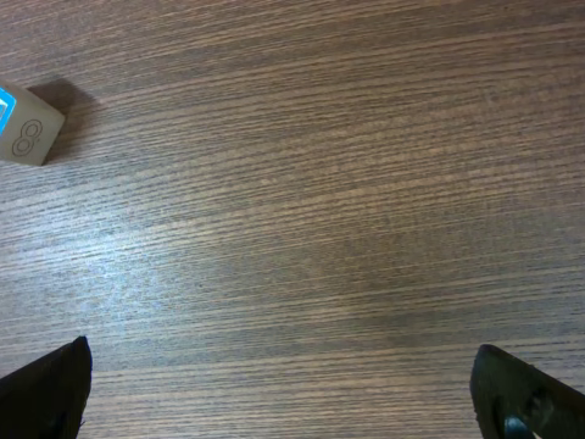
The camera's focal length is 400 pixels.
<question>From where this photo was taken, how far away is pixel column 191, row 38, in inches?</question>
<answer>7 in</answer>
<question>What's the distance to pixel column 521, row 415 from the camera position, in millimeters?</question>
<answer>78 mm</answer>
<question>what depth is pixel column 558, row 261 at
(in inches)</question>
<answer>6 in</answer>
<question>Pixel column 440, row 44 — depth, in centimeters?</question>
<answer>17 cm</answer>
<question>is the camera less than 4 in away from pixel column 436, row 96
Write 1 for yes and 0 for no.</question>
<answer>0</answer>
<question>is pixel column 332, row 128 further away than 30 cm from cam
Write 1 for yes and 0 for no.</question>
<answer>0</answer>
